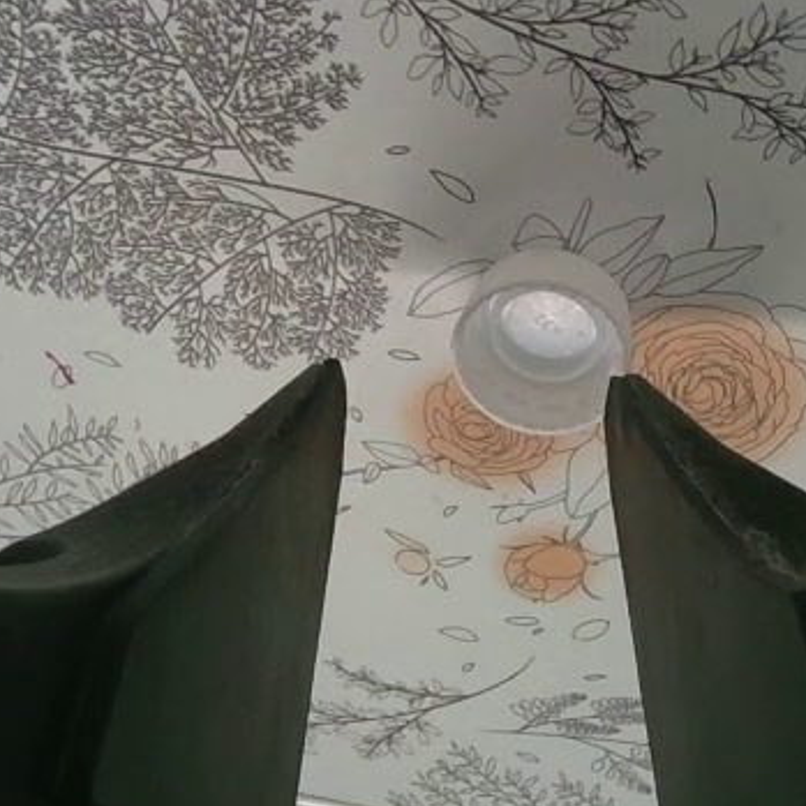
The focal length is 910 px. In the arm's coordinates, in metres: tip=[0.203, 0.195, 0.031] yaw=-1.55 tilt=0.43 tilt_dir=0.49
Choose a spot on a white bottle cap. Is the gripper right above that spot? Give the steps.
White bottle cap: pixel (541, 338)
Where the gripper would land: (495, 332)
Error right in the picture ≈ 0.009 m
Error up in the picture ≈ 0.000 m
Picture right, in the arm's axes = (cos(yaw), sin(yaw)) = (cos(-1.55), sin(-1.55)) = (0.021, -1.000)
Picture up, in the arm's axes = (-sin(yaw), cos(yaw)) = (1.000, 0.021)
Move = error right × picture right + error up × picture up = 0.009 × (0.021, -1.000) + 0.000 × (1.000, 0.021) = (0.000, -0.009) m
New position = tip + move = (0.203, 0.195) + (0.000, -0.009) = (0.203, 0.186) m
Length of the move = √(0.000² + (-0.009)²) = 0.009 m
Lined up (within 0.02 m)? 0.009 < 0.02, so yes
